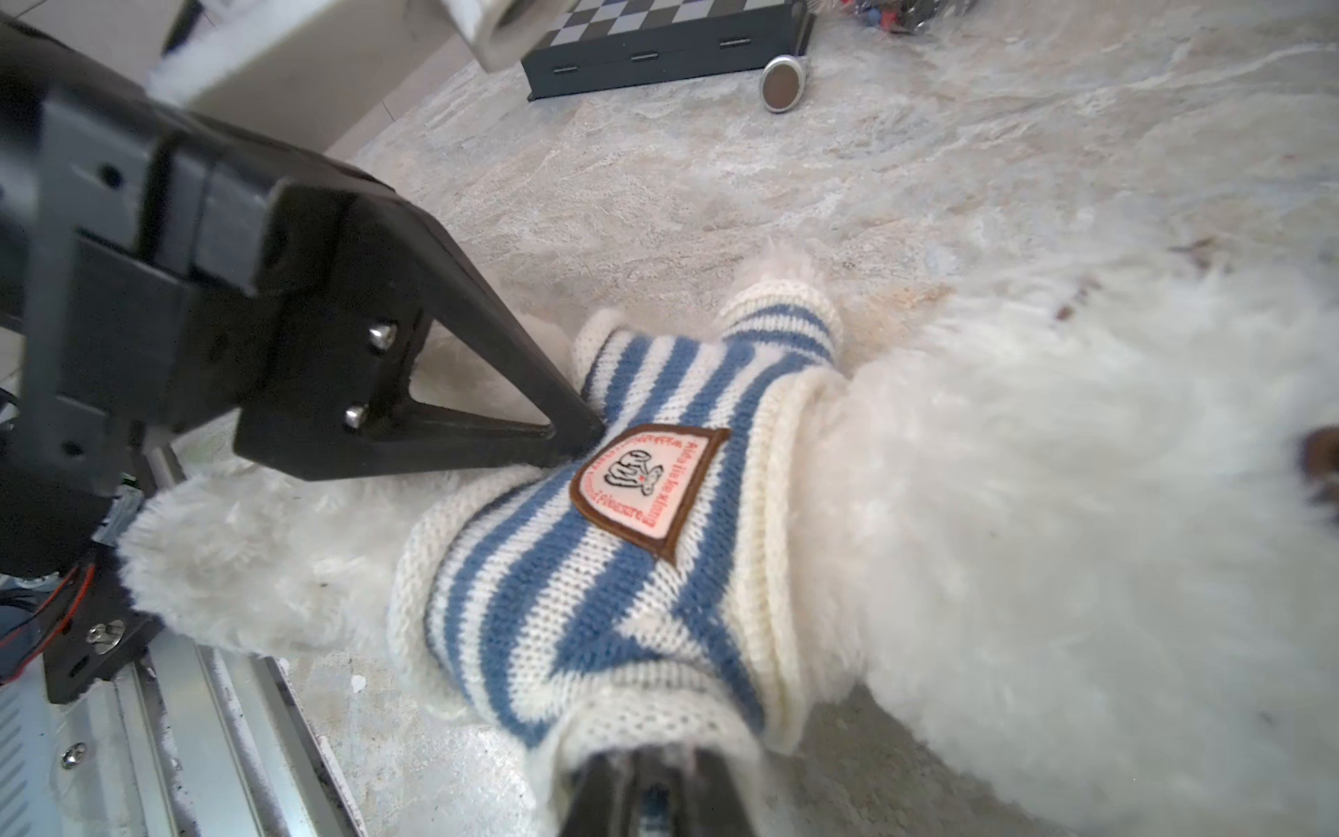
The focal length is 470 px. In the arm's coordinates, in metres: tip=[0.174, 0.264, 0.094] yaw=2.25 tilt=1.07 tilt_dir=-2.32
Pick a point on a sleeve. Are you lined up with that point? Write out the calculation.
Sleeve: at (783, 315)
Spot straight below the gripper: (703, 748)
Error right in the picture ≈ 0.047 m
Error up in the picture ≈ 0.114 m
Picture right, in the arm's axes = (cos(yaw), sin(yaw)) = (cos(2.25), sin(2.25)) = (-0.628, 0.778)
Picture up, in the arm's axes = (-sin(yaw), cos(yaw)) = (-0.778, -0.628)
Move = error right * picture right + error up * picture up = 0.047 * (-0.628, 0.778) + 0.114 * (-0.778, -0.628) = (-0.118, -0.035) m
New position = tip + move = (0.174, 0.264) + (-0.118, -0.035) = (0.056, 0.229) m
Length of the move = sqrt((-0.118)^2 + (-0.035)^2) = 0.123 m
Lined up (within 0.02 m)? 0.123 >= 0.02, so no
